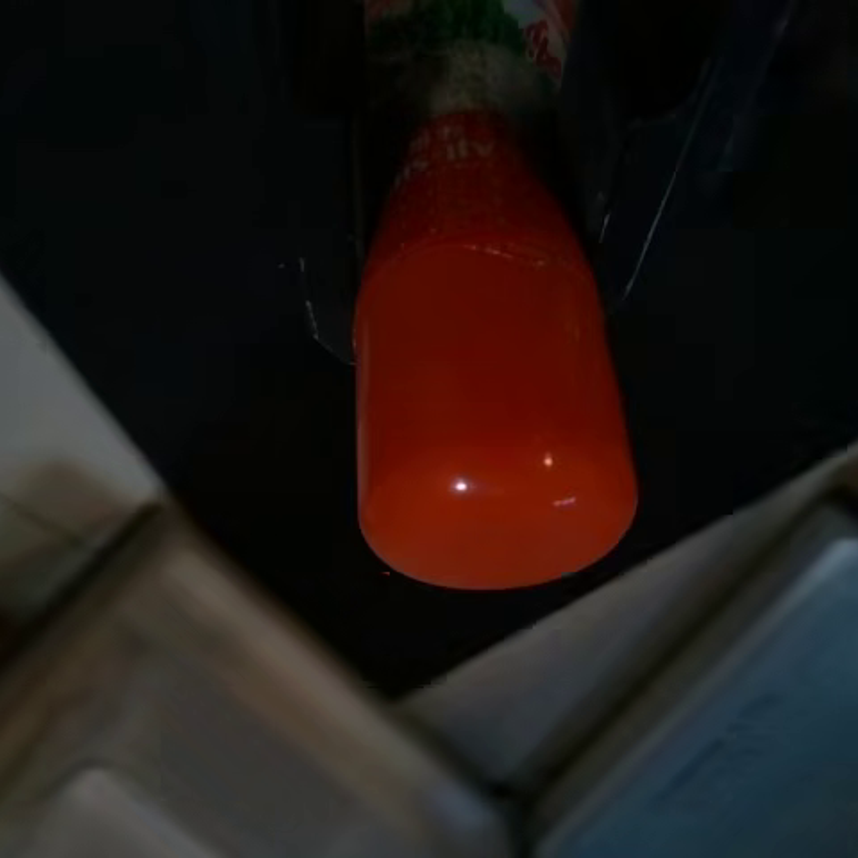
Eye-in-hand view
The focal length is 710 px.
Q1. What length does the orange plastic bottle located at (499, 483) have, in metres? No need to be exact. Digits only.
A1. 0.05

